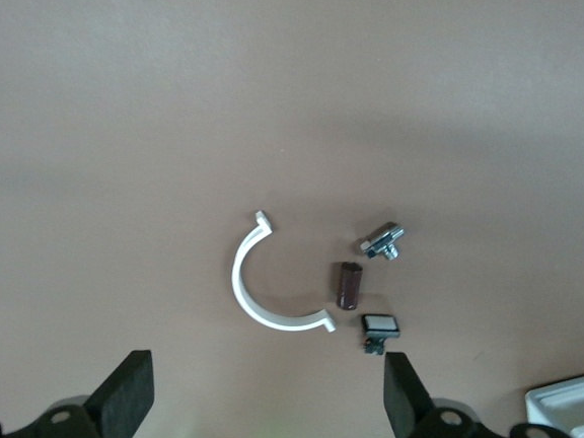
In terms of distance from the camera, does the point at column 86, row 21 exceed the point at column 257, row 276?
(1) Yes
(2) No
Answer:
(2) No
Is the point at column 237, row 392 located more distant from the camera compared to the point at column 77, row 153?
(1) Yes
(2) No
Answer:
(1) Yes
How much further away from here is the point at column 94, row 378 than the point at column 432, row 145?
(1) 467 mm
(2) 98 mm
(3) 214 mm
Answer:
(2) 98 mm
